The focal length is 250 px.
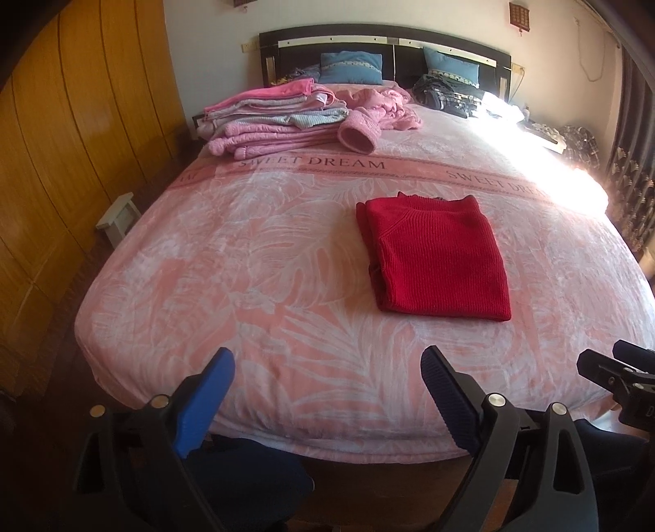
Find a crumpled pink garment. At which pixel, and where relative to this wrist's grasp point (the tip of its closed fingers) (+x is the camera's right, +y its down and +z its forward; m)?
(380,107), offset (0.222, -0.747, 0.719)

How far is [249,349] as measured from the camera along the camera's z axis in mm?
305

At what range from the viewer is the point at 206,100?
5.300 feet

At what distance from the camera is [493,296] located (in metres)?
0.307

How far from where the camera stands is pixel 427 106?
1134 mm

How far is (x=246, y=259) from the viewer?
0.407m

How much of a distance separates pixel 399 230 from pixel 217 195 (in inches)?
17.76

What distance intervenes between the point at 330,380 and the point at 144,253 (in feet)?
1.554

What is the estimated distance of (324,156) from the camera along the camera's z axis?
652mm

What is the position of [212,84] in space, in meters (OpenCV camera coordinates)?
(-0.981, -1.663, 1.502)

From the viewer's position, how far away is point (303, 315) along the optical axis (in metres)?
0.337

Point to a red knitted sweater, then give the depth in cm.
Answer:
(438, 262), 33.8 cm

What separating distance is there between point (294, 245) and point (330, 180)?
0.766 feet

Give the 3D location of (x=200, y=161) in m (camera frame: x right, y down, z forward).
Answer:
(-0.468, -0.436, 0.772)

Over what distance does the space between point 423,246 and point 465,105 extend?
1.385 m

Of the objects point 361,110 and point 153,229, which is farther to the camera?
point 361,110

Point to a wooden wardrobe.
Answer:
(61, 163)

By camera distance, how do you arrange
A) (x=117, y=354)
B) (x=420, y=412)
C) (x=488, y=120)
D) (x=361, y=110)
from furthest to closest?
(x=488, y=120)
(x=361, y=110)
(x=117, y=354)
(x=420, y=412)

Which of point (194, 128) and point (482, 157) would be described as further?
point (194, 128)

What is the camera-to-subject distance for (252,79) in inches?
58.63
